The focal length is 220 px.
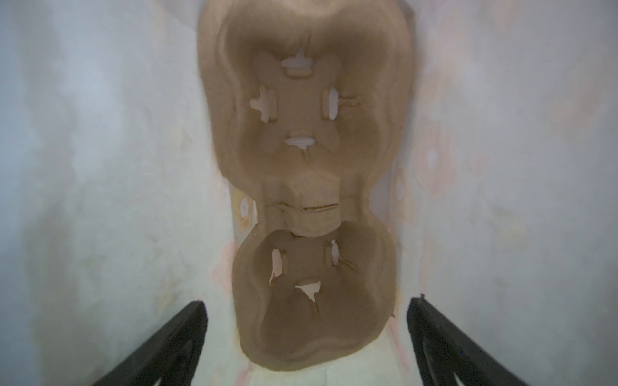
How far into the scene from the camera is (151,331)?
82mm

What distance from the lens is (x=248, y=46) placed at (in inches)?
4.15

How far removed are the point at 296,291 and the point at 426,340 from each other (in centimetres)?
10.6

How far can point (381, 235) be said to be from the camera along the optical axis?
0.146 metres

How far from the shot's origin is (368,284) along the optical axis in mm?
155

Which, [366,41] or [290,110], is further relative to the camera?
[290,110]

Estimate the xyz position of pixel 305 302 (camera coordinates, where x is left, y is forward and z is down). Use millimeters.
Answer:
(3, 170, 79)

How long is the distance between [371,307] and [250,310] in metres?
0.083

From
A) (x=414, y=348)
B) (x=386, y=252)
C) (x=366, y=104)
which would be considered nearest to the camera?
(x=414, y=348)

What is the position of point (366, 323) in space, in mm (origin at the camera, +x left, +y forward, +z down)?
(-41, 157, 86)

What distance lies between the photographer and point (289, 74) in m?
0.126

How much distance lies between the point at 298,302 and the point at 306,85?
0.477ft

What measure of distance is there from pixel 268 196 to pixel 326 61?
0.081 m

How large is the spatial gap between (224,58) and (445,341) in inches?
5.18

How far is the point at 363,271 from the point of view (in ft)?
0.515

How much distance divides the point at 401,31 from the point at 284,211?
108 mm

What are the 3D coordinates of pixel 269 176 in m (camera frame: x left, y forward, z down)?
(0.023, 0.124, -0.009)

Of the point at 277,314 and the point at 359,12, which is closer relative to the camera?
the point at 359,12

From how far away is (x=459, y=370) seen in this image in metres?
0.068

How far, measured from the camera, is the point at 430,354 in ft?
0.271

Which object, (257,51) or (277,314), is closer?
(257,51)

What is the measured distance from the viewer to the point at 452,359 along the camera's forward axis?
7.1cm

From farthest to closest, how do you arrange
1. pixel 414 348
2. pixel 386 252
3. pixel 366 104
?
pixel 386 252, pixel 366 104, pixel 414 348
